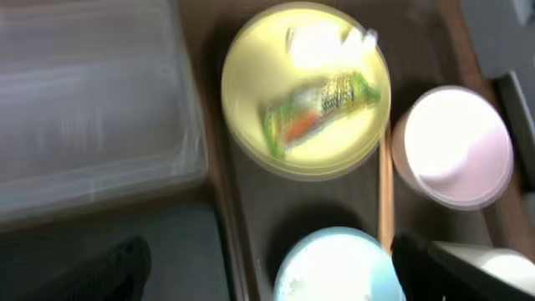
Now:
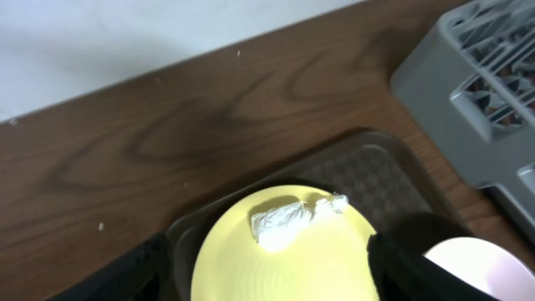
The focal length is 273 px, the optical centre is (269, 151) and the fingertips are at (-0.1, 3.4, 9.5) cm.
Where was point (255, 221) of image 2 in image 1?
[292, 32]
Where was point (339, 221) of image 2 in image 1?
[362, 63]
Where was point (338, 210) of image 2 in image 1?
[367, 47]
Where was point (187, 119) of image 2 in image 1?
out of view
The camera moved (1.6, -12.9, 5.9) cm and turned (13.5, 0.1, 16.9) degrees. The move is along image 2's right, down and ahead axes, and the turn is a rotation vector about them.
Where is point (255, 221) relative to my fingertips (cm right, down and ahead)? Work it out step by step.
In image 1: (292, 32)
Lens distortion: small
Corrected for the turn = (292, 32) rotated by (-13.5, -0.1, -16.9) degrees = (266, 100)
Disparity in y = 100 - 221 = -121 px
Pixels from centre = 100 - 151 = -51 px
Depth = (focal length * move down - pixels from centre * move ahead) / disparity = (273 * (-12.9) - (-51) * 5.9) / (-121) = (-3521.7 - (-300.9)) / (-121) = -3220.8 / (-121) = 26.6 cm
Right of the camera = (x - centre x) * depth / focal length = (255 - 269) * 26.6 / 273 = -1.4 cm
Down from the camera = (y - centre y) * depth / focal length = (221 - 151) * 26.6 / 273 = 6.8 cm
Offset = (right, down, depth) - fingertips = (-1.4, 6.8, 26.6) - (-0.1, 3.4, 9.5) = (-1.3, 3.4, 17.1) cm
Is that point where the fingertips would close? no
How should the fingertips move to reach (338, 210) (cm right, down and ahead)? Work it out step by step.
In image 1: (367, 47)
Lens distortion: small
Corrected for the turn = (367, 47) rotated by (-13.5, -0.1, -16.9) degrees = (337, 93)
Disparity in y = 93 - 210 = -117 px
Pixels from centre = 93 - 151 = -58 px
Depth = (focal length * move down - pixels from centre * move ahead) / disparity = (273 * (-12.9) - (-58) * 5.9) / (-117) = (-3521.7 - (-342.2)) / (-117) = -3179.5 / (-117) = 27.2 cm
Right of the camera = (x - centre x) * depth / focal length = (338 - 269) * 27.2 / 273 = 6.9 cm
Down from the camera = (y - centre y) * depth / focal length = (210 - 151) * 27.2 / 273 = 5.9 cm
Offset = (right, down, depth) - fingertips = (6.9, 5.9, 27.2) - (-0.1, 3.4, 9.5) = (7.0, 2.5, 17.7) cm
Is that point where the fingertips would close? no
